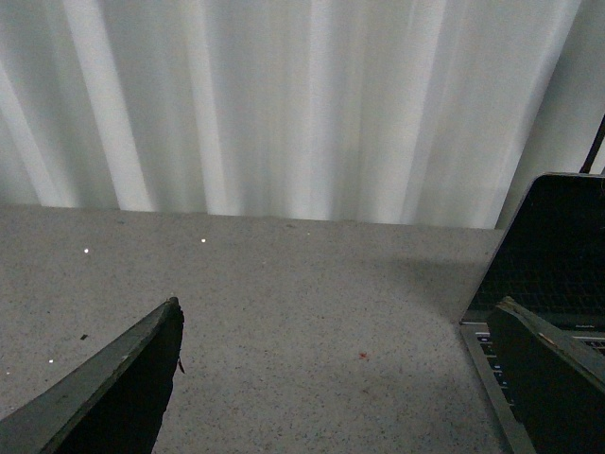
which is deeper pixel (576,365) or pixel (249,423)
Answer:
Pixel (249,423) is farther.
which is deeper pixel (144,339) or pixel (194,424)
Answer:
Pixel (194,424) is farther.
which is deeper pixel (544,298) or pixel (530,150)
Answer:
Pixel (530,150) is farther.
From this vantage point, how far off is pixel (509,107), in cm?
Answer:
Depth: 54.2 cm.
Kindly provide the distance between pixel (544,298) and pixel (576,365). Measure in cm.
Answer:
~39.9 cm
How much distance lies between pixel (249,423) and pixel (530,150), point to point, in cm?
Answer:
I get 57.8 cm.
